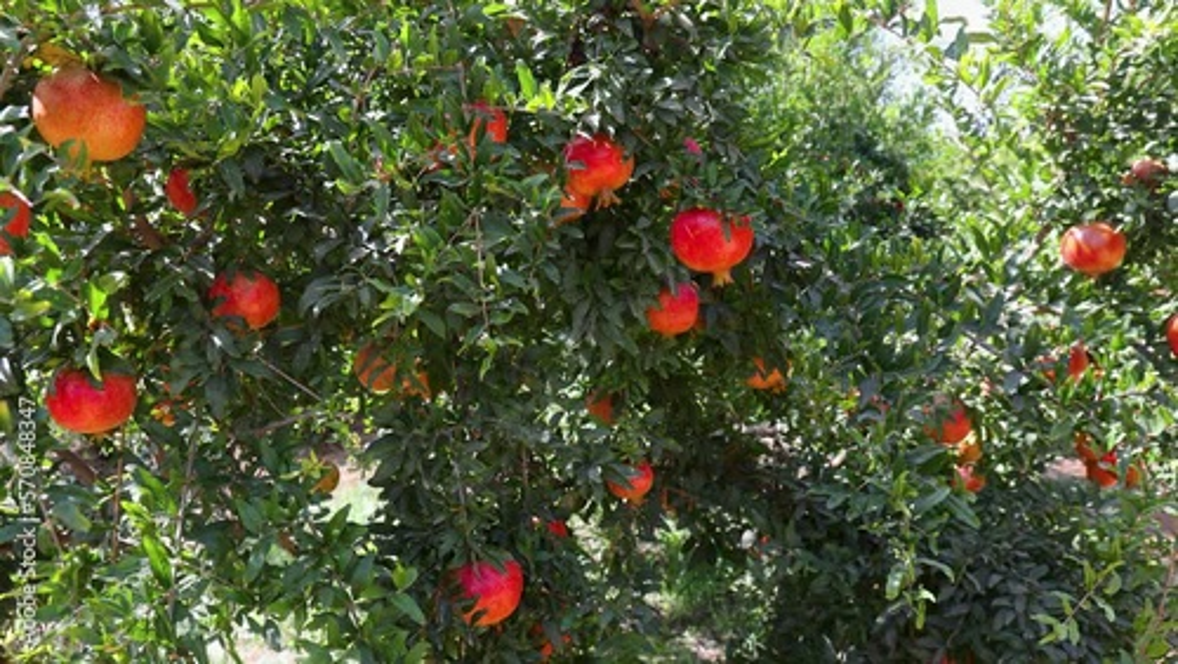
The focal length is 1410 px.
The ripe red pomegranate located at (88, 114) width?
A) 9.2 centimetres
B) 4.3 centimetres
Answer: A
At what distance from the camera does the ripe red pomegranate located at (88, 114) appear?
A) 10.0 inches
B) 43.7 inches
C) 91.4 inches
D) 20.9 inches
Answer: B
